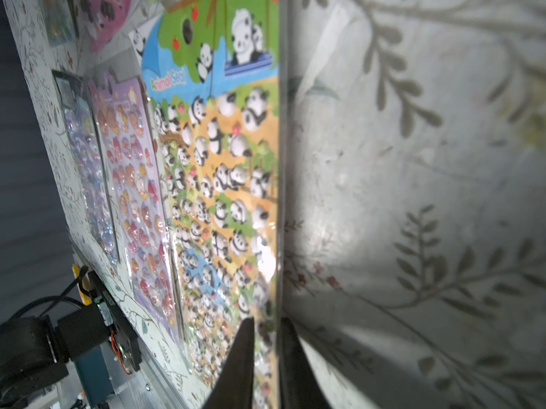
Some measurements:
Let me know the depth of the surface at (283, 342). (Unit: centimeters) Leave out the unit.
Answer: 8.4
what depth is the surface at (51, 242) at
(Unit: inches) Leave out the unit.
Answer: 20.9
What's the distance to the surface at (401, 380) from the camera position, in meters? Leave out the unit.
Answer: 0.073
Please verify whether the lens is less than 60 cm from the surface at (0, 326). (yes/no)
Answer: Yes
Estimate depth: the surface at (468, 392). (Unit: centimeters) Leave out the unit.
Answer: 6.1
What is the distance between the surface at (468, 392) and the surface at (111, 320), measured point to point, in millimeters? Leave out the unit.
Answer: 436
